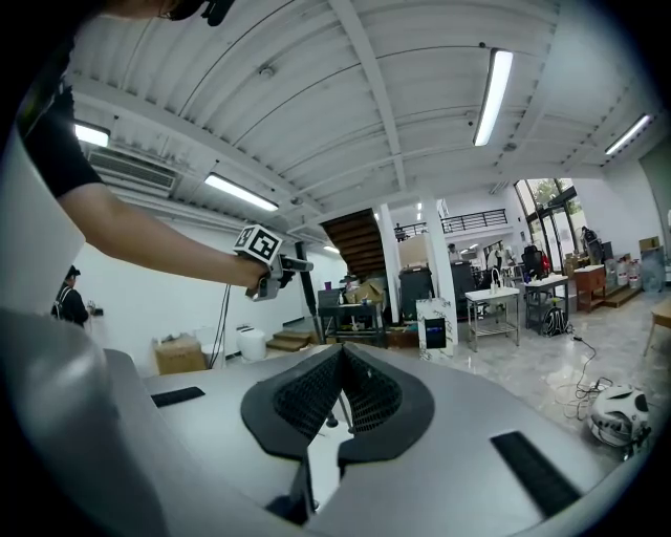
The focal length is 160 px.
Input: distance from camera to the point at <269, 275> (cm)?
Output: Measured from the camera, the point at <269, 275> is 33 centimetres away.
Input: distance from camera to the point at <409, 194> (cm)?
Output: Measured from the camera, the point at <409, 194> is 260 centimetres away.
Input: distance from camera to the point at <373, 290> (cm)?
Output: Measured from the camera, the point at <373, 290> is 271 centimetres away.
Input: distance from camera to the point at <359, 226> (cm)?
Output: Measured from the camera, the point at <359, 226> is 371 centimetres away.
